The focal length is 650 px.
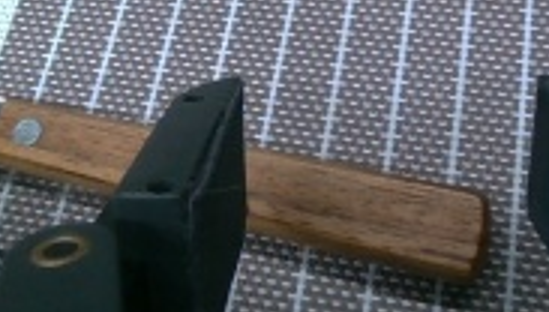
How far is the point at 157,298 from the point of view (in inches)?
2.88

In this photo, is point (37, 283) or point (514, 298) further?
point (514, 298)

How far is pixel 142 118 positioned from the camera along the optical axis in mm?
140

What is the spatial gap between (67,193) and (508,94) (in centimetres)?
9.2

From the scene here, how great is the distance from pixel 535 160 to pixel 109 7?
0.100 m

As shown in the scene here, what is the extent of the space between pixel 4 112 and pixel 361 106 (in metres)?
0.074

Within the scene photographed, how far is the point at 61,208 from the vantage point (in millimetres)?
138

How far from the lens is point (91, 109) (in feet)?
0.469

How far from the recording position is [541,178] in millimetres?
92

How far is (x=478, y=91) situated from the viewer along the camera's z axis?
130 millimetres

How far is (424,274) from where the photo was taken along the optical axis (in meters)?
0.118

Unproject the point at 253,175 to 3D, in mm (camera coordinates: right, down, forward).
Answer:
(-4, 3, 120)

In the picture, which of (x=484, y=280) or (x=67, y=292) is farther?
(x=484, y=280)

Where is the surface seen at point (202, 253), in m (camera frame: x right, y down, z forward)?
(-0.008, 0.010, 0.074)

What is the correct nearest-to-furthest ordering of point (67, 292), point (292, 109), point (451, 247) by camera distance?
point (67, 292)
point (451, 247)
point (292, 109)

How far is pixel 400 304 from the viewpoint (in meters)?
0.122

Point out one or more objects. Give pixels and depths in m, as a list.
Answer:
- knife [367, 211]: 0.119 m
